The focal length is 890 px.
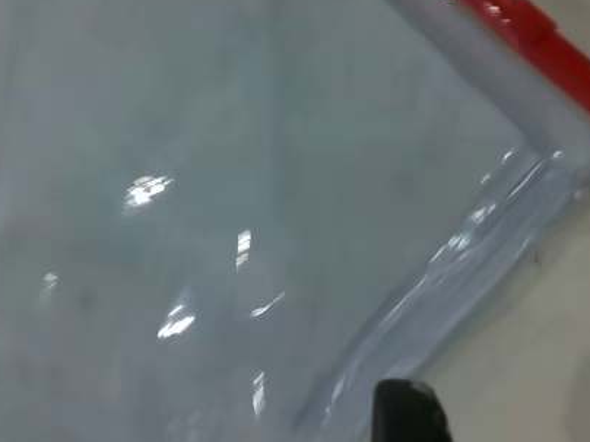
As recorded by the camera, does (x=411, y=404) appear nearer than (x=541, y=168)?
Yes

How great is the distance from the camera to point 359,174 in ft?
0.783

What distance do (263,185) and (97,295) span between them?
0.065m

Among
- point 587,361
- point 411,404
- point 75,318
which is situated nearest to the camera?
point 411,404

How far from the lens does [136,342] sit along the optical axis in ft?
0.865

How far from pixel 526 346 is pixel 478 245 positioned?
0.026 m

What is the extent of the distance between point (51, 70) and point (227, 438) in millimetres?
135

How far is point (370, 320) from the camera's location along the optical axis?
9.22 inches

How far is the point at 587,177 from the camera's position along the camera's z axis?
215 mm

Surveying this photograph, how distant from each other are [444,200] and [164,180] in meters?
0.086

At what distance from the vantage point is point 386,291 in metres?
0.233

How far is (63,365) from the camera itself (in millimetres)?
276

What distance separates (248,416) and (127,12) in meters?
0.132

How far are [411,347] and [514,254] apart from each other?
3.5 cm

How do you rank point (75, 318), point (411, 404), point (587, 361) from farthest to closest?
point (75, 318), point (587, 361), point (411, 404)

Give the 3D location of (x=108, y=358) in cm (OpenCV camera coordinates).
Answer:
(-5.6, 4.2, 26.8)

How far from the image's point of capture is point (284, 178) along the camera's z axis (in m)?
0.249

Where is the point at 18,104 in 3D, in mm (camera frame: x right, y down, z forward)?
(-95, -40, 300)

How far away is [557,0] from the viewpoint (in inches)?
8.90

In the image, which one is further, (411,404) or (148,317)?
(148,317)

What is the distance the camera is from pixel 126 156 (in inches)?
10.75

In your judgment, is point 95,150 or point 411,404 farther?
point 95,150

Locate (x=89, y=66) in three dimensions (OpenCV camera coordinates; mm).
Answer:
(-67, -50, 285)
